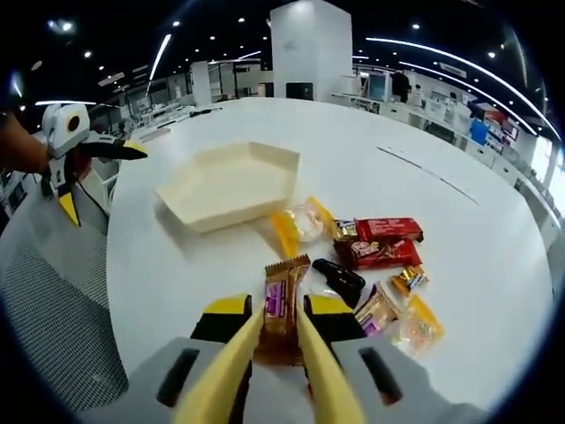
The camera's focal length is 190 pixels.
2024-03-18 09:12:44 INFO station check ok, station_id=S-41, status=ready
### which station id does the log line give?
the station id is S-41.

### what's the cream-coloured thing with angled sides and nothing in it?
an empty tray

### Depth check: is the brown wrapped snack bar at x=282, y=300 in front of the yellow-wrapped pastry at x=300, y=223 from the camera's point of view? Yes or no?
yes

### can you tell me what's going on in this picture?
a gripper with yellow and black fingers is reaching toward a pile of wrapped snacks on a white table, with an empty tray nearby and a large room behind.

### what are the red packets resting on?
the red packets are on the white table.

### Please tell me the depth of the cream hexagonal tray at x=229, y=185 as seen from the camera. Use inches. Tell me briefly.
Roughly 10.6 inches.

